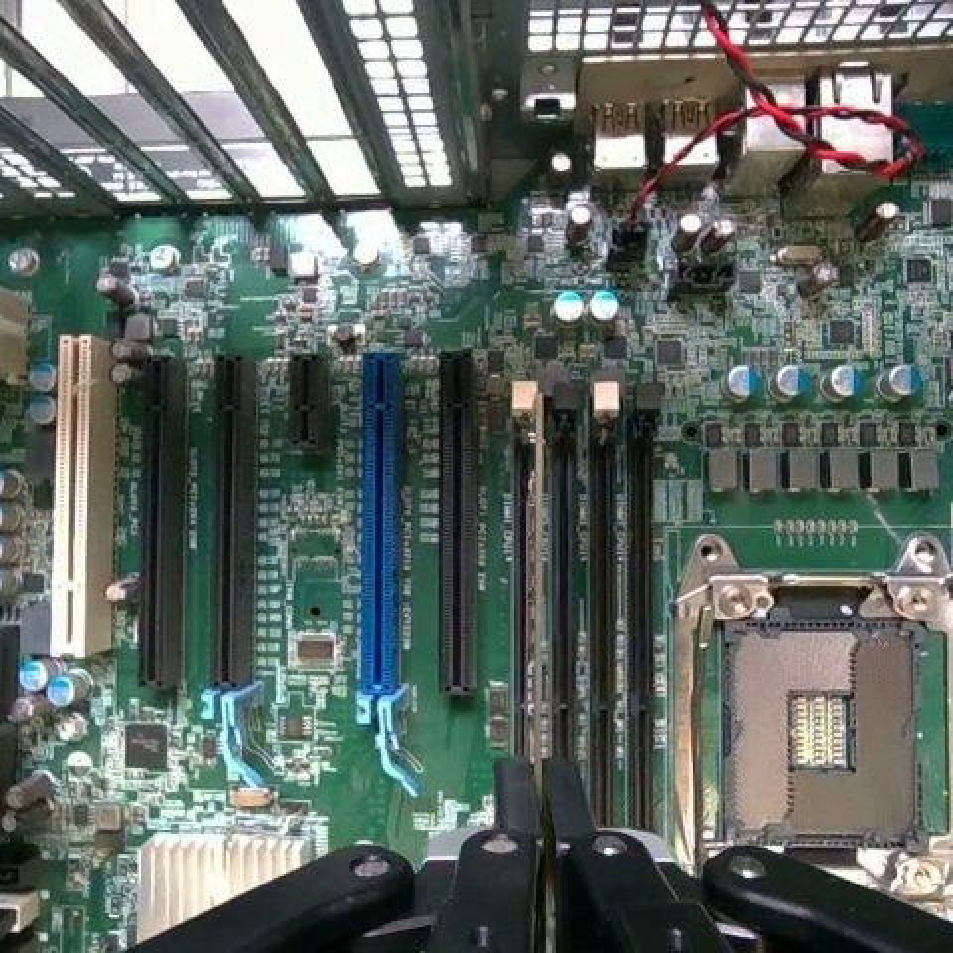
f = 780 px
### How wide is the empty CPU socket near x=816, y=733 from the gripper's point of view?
about 4.8 cm

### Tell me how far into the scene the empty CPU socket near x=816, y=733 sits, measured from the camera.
about 20.5 cm

